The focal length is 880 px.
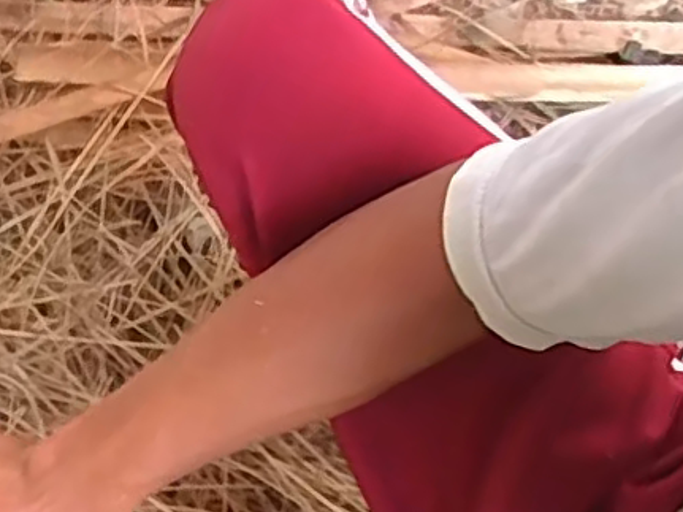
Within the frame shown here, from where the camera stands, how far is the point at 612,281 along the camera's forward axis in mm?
318

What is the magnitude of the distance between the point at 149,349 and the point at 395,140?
373mm

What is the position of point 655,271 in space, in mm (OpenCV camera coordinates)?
(107, 6, 308)

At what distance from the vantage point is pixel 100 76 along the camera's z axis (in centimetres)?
80.2

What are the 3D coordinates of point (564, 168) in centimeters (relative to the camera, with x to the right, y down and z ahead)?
(8.4, -3.2, 33.9)

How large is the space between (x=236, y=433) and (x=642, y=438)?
22.9cm

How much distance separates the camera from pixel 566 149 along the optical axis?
1.135ft

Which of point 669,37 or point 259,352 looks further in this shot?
point 669,37

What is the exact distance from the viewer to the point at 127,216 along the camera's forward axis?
807mm

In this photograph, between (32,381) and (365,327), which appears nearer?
(365,327)

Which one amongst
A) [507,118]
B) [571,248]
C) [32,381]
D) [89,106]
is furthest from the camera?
[507,118]

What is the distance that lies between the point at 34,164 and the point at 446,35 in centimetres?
41.0

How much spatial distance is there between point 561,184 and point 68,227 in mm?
524

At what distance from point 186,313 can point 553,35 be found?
1.523 ft

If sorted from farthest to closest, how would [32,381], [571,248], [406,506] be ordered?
[32,381] > [406,506] > [571,248]

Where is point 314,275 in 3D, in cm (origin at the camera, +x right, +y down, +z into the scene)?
(-1.2, 0.9, 38.5)

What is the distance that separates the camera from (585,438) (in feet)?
1.56

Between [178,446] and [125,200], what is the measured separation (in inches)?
17.21

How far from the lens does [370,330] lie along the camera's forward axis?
0.38 meters

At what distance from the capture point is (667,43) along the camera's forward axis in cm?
92.6

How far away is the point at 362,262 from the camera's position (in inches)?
14.83

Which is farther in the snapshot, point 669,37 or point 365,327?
point 669,37

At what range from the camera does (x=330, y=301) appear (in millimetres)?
378
